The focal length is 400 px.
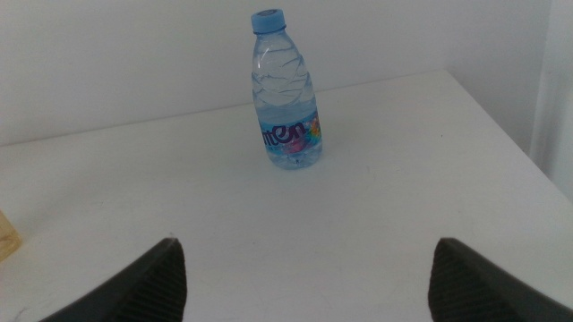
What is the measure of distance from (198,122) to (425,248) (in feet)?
1.343

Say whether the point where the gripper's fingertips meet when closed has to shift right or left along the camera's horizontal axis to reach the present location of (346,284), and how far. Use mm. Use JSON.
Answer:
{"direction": "right", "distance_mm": 40}

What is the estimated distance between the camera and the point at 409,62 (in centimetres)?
63.0

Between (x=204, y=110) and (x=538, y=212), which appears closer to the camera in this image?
(x=538, y=212)

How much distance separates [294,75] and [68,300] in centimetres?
28.9

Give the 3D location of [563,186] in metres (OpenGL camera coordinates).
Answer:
(0.434, -0.041, -0.637)

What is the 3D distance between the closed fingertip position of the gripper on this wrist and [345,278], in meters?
0.211

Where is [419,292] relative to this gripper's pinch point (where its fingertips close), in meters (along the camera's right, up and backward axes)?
(0.089, -0.064, -0.175)

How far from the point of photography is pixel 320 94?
2.069 ft

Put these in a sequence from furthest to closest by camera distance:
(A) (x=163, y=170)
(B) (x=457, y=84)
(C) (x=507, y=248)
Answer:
(B) (x=457, y=84), (A) (x=163, y=170), (C) (x=507, y=248)

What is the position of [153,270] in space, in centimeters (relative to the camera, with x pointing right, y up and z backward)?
(-3.1, -2.6, -9.5)

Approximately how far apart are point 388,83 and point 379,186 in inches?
10.51

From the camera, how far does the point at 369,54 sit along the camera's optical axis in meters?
0.621

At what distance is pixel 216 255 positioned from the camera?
365mm

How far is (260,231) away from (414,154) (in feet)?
0.628

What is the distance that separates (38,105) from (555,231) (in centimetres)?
71.3

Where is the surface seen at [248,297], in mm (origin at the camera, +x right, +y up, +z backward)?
(-30, -107, -318)

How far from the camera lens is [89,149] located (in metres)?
0.606

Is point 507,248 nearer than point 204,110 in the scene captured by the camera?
Yes

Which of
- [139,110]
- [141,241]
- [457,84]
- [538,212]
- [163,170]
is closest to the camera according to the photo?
[538,212]

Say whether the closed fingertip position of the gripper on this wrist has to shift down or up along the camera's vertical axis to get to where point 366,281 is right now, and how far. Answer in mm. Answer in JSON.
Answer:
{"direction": "down", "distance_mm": 61}

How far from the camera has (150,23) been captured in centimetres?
58.7

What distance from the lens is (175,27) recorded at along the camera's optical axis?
1.939 feet

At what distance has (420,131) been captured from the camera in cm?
48.7

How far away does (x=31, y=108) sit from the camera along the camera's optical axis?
660 millimetres

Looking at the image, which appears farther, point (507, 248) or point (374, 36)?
point (374, 36)

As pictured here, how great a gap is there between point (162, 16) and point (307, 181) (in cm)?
33.5
